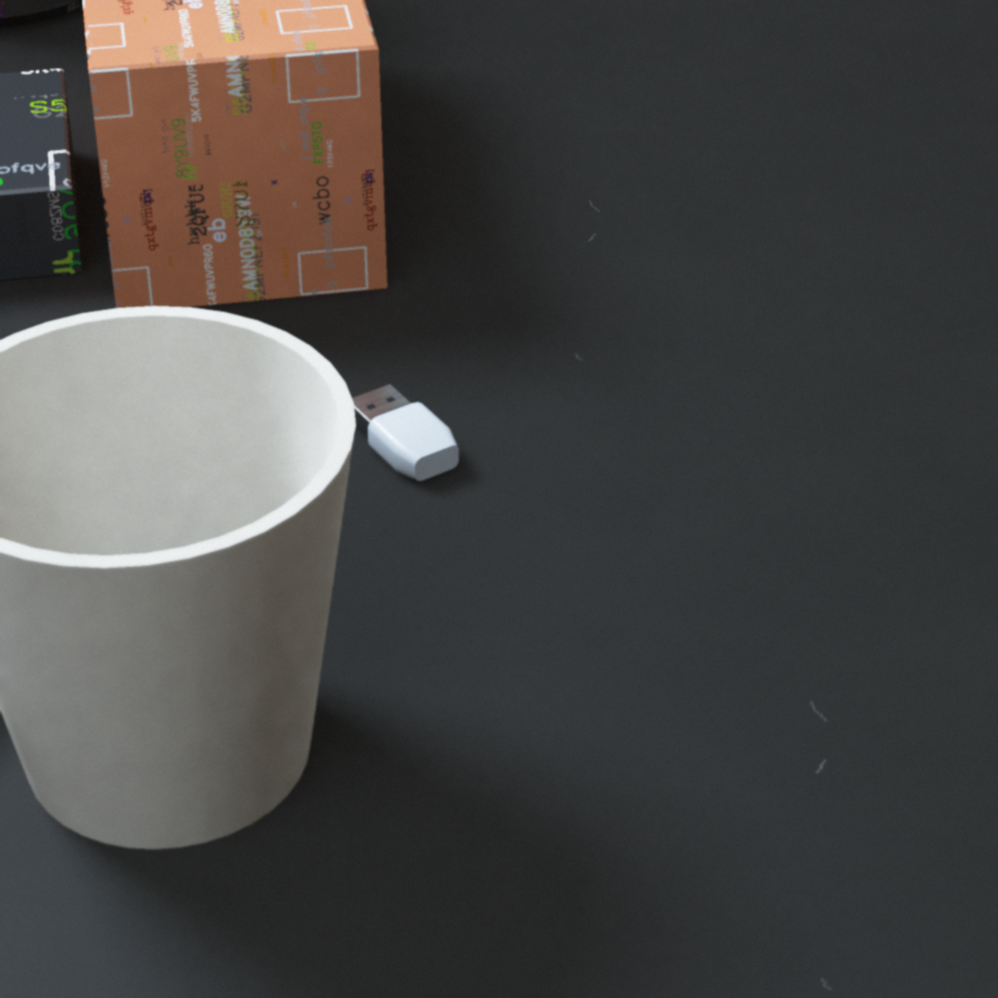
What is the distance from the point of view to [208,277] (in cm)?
60.4

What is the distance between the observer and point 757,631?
0.509 m

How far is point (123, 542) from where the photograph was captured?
0.485m

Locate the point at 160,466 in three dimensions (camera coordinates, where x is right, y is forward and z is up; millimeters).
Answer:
(-67, 478, 6)

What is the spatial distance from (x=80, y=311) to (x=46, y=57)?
14.2cm

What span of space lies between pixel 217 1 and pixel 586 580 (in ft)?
0.586

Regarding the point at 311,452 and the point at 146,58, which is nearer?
the point at 311,452

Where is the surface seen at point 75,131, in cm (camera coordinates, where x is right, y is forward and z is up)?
(-11.9, 68.2, 10.3)

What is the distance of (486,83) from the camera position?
70.4cm

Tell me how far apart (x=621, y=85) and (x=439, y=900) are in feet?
1.061

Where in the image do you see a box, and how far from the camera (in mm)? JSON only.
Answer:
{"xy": [238, 149], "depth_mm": 584}

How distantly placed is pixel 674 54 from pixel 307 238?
0.167m

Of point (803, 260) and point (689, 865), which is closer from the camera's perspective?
point (689, 865)

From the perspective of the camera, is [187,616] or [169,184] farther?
[169,184]

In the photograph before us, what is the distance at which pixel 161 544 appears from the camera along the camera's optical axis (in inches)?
19.15

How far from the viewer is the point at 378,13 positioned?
74.0 cm

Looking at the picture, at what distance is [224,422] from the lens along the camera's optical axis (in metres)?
0.471

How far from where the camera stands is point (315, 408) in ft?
1.481
